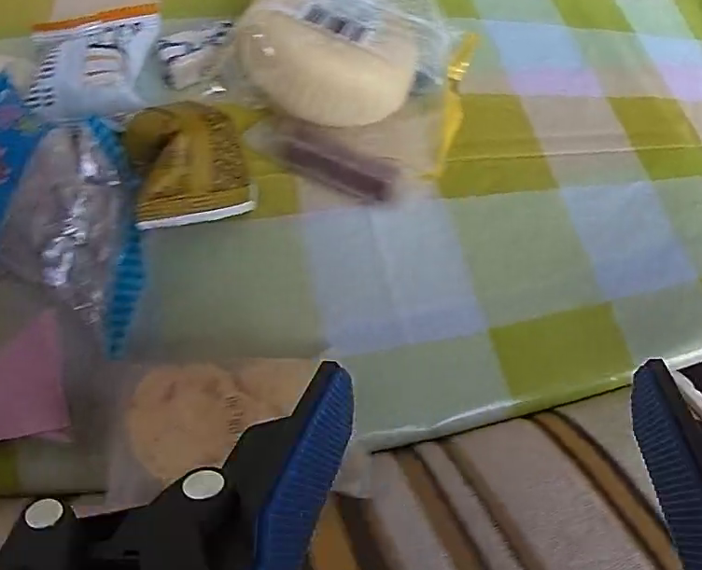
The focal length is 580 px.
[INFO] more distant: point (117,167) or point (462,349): Point (462,349)
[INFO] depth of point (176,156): 17 centimetres
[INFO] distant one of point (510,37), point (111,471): Point (510,37)
